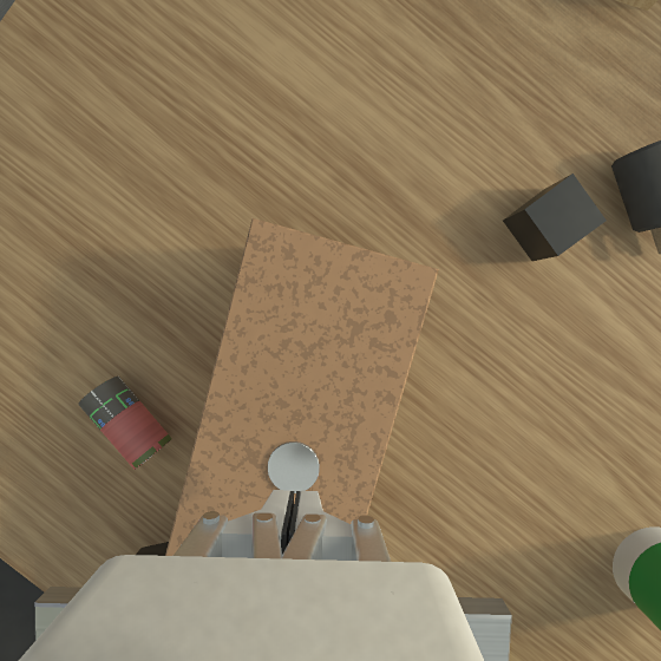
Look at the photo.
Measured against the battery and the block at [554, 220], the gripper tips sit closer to the battery.
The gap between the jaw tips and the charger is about 24.0 centimeters.
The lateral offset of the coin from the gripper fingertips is 0.3 centimeters left.
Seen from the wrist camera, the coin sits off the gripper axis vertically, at 0.2 centimeters up.
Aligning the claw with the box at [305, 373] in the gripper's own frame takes 0.2 centimeters right and 4.0 centimeters up.
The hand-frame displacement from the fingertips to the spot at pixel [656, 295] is 20.7 centimeters right, 7.3 centimeters up and 11.4 centimeters forward.
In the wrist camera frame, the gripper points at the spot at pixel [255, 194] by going up.
